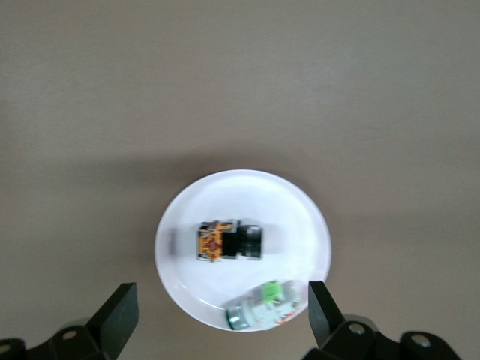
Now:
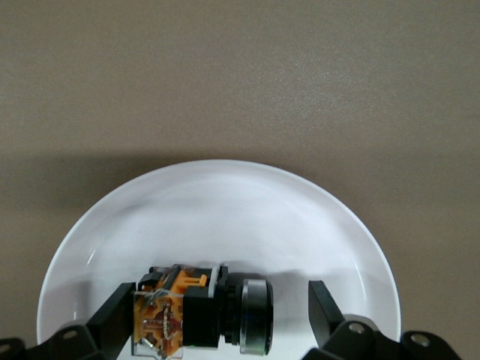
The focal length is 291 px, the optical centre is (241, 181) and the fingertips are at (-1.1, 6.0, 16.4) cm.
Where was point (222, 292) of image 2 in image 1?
[239, 230]
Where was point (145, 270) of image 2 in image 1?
[201, 223]
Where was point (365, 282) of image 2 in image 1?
[313, 227]
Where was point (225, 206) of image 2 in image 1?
[239, 191]
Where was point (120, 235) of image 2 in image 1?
[189, 206]
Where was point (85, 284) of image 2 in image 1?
[174, 229]
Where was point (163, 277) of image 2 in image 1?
[211, 225]
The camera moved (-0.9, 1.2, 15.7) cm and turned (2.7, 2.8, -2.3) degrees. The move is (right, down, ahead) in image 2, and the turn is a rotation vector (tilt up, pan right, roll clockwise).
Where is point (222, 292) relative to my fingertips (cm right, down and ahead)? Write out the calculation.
Match in image 1: (239, 230)
Lens distortion: small
Without the rotation = (239, 230) rotated by (-2.7, -2.8, 2.3) degrees = (222, 244)
Parallax in y = 244 − 292 = -48 px
Pixels from centre = 244 − 181 = 63 px
Depth = (focal length × move down − pixels from centre × move ahead) / parallax = (291 × 1.2 − 63 × 15.7) / (-48) = (349.2 − 989.1) / (-48) = -639.9 / (-48) = 13.3 cm
Right of the camera = (x − centre x) × depth / focal length = (222 − 241) × 13.3 / 291 = -0.9 cm
Down from the camera = (y − centre y) × depth / focal length = (292 − 181) × 13.3 / 291 = 5.1 cm
Offset = (right, down, depth) − fingertips = (-0.9, 5.1, 13.3) − (-1.1, 6.0, 16.4) = (0.2, -0.9, -3.1) cm
Is that point where the fingertips would close? maybe
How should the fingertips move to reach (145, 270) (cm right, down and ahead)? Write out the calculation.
Match in image 1: (201, 223)
Lens distortion: small
Without the rotation = (201, 223) rotated by (-2.7, -2.8, 2.3) degrees = (184, 236)
Parallax in x = 184 − 145 = 39 px
Pixels from centre = 184 − 241 = -57 px
Depth = (focal length × move right − pixels from centre × move ahead) / parallax = (291 × (-0.9) − (-57) × 15.7) / 39 = (-261.9 − (-894.9)) / 39 = 633 / 39 = 16.2 cm
Right of the camera = (x − centre x) × depth / focal length = (145 − 241) × 16.2 / 291 = -5.3 cm
Down from the camera = (y − centre y) × depth / focal length = (270 − 181) × 16.2 / 291 = 5.0 cm
Offset = (right, down, depth) − fingertips = (-5.3, 5.0, 16.2) − (-1.1, 6.0, 16.4) = (-4.2, -1.0, -0.2) cm
Is that point where the fingertips would close? maybe
